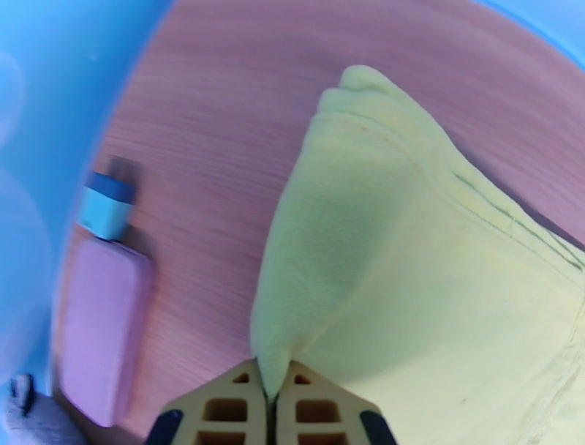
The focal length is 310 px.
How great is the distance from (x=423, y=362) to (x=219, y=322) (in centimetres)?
14.2

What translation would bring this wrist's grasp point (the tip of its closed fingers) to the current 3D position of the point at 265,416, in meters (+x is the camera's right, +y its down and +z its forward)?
(-0.005, -0.004, -0.030)

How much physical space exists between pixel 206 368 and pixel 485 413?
0.216m

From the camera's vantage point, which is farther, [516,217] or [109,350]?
[109,350]

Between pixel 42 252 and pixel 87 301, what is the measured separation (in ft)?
0.482

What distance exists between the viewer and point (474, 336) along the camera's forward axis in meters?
0.158

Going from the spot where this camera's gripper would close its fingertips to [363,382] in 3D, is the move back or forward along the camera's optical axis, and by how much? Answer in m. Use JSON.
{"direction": "forward", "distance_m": 0.082}

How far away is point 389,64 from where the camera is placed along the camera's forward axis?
198 mm

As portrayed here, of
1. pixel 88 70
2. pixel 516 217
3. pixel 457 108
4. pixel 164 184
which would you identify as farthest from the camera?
pixel 88 70

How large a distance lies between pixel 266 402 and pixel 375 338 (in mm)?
128

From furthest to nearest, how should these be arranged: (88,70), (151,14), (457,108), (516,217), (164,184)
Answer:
(151,14)
(88,70)
(164,184)
(457,108)
(516,217)

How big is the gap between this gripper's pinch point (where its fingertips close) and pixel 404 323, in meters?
0.110

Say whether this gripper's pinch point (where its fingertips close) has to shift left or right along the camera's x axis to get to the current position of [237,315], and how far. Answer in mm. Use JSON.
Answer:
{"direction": "left", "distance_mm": 29}

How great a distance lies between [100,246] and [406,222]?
0.212 metres

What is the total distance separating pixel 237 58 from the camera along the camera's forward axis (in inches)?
8.90

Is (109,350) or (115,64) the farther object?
(115,64)

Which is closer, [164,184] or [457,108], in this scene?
[457,108]

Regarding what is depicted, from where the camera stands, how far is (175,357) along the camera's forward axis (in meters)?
0.212

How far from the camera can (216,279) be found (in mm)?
210

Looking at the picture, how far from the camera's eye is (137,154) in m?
0.236

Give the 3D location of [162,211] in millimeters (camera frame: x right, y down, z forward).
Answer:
(-87, -10, 224)

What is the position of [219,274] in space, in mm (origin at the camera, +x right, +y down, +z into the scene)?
(-40, 34, 210)

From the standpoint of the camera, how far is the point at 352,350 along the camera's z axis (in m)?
0.175

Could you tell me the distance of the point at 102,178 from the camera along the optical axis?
0.218 metres

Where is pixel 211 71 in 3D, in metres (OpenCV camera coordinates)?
(-0.054, -0.128, 0.230)

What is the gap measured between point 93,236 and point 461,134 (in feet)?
0.941

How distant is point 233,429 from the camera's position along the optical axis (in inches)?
2.18
